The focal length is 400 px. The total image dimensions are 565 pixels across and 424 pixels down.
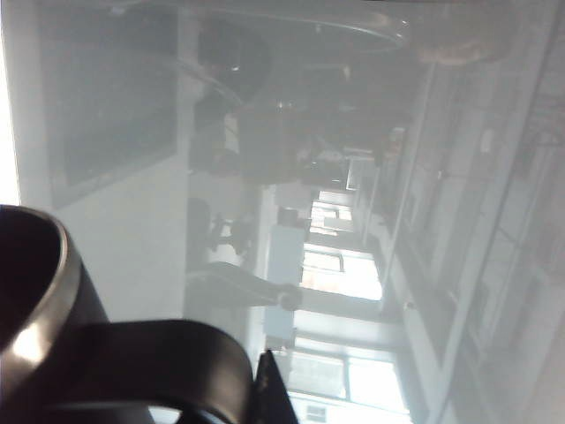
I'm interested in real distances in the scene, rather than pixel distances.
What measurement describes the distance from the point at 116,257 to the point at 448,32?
33.9 centimetres

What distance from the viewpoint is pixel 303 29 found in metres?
0.295

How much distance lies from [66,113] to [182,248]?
150 millimetres

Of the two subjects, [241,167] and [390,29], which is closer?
[390,29]

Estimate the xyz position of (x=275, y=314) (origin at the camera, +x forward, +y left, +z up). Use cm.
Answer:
(38.8, 1.1, -10.1)

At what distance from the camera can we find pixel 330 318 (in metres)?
0.384

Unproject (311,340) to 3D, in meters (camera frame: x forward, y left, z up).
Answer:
(0.395, -0.023, -0.127)

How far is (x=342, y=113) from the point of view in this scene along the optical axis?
0.314 meters

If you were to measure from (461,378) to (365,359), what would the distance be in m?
0.094

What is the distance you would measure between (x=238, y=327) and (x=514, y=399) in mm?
281

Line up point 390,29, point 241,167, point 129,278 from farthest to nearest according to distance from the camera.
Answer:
point 129,278 > point 241,167 > point 390,29

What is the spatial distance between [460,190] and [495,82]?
84 mm

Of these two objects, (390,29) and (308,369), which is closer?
(390,29)

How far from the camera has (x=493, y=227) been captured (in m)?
0.334

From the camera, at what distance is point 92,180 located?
14.08 inches

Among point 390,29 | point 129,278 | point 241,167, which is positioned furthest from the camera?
point 129,278

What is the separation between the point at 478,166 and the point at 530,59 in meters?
0.082

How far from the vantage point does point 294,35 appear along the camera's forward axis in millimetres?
297

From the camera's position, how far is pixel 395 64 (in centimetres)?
29.8

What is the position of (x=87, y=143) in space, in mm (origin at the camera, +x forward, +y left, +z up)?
(346, 171, 58)

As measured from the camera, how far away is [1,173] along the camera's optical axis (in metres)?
0.345

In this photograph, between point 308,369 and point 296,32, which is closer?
point 296,32

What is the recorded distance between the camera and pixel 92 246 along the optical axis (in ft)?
1.254
